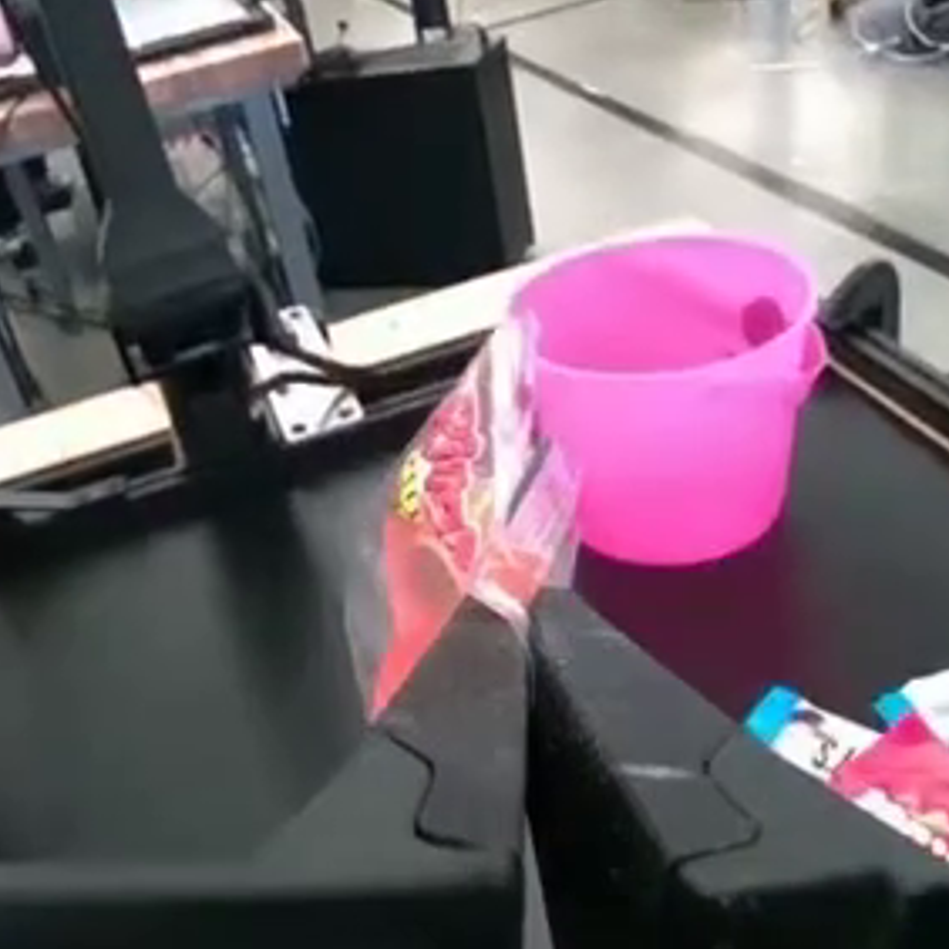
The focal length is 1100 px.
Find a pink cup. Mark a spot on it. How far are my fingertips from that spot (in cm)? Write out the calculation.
Where the fingertips would meet: pixel (517, 653), depth: about 10.9 cm
Pink cup: pixel (678, 344), depth: about 59.0 cm
Forward = object depth - fingertip depth = 59.0 - 10.9 = 48.1 cm
Right of the fingertips: about 13.3 cm
Down from the fingertips: about -8.4 cm
Total distance = sqrt(forward^2 + right^2 + down^2) = sqrt(48.1^2 + 13.3^2 + (-8.4)^2) = 50.6 cm
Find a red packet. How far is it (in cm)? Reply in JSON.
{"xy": [486, 489], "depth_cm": 11.6}
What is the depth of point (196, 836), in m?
0.454
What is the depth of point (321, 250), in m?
2.966
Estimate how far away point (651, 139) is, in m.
3.547
